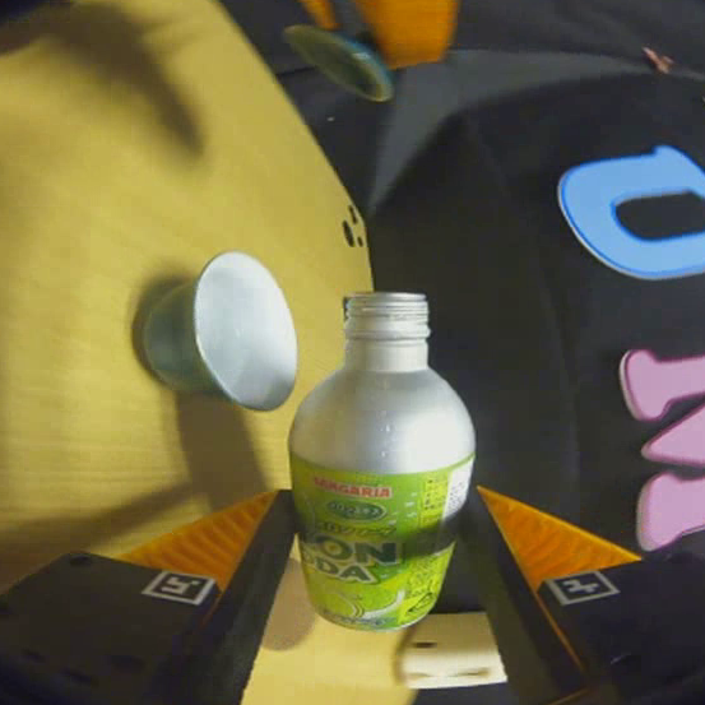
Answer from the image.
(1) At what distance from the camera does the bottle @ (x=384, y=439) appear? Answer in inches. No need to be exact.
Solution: 4 inches.
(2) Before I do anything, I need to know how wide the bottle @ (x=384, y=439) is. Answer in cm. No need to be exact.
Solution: 6 centimeters.
